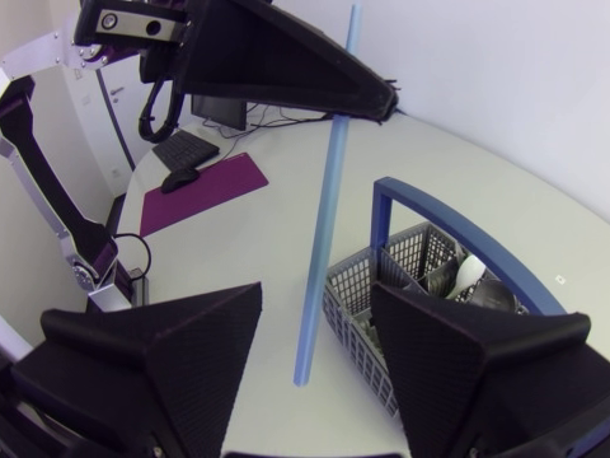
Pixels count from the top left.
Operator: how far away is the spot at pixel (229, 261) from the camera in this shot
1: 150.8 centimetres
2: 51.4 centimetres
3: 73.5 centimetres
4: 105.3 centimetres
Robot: 2
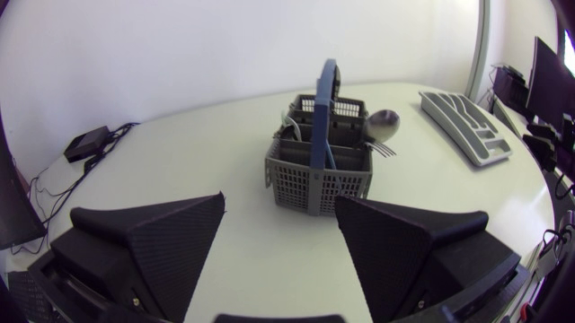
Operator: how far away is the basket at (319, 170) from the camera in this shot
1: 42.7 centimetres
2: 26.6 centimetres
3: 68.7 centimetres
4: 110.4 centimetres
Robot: 2
